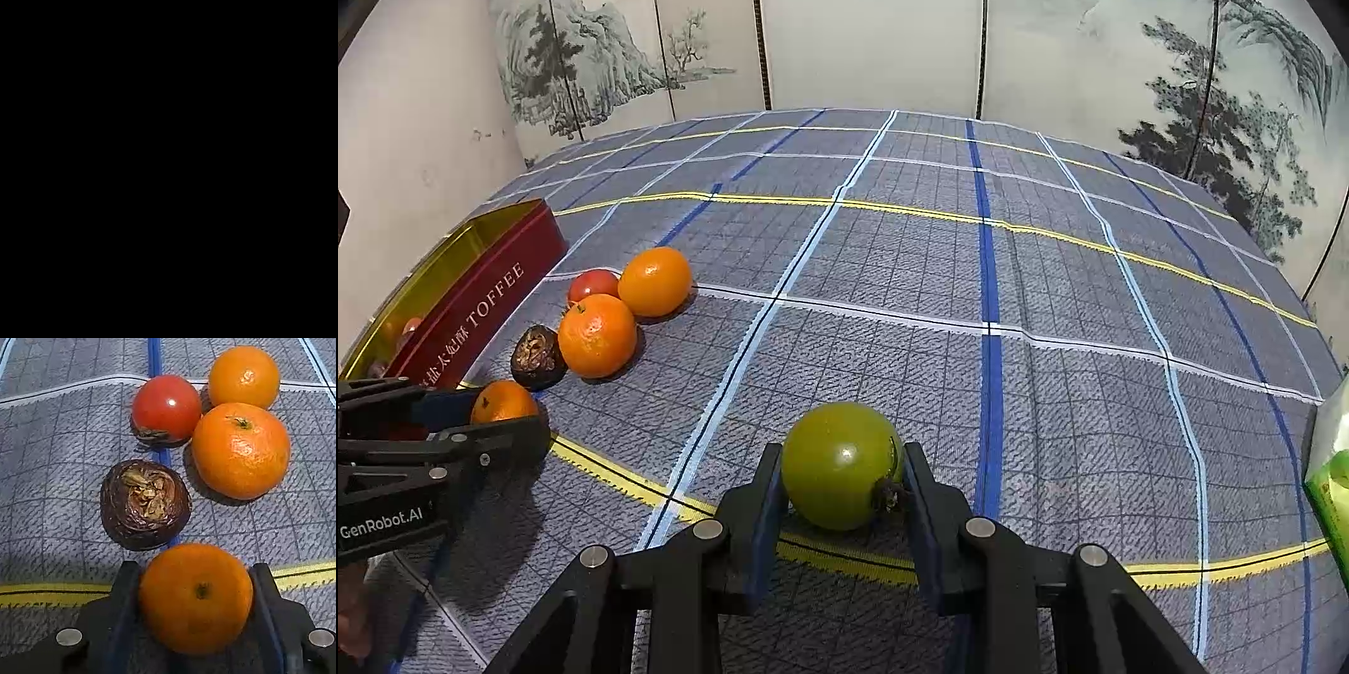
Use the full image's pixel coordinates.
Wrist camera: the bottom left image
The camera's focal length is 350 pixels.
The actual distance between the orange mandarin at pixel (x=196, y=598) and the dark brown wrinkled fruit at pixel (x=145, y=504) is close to 40 millimetres.
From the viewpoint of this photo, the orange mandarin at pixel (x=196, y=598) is 95 millimetres away.
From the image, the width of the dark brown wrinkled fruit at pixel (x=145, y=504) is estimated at 34 millimetres.
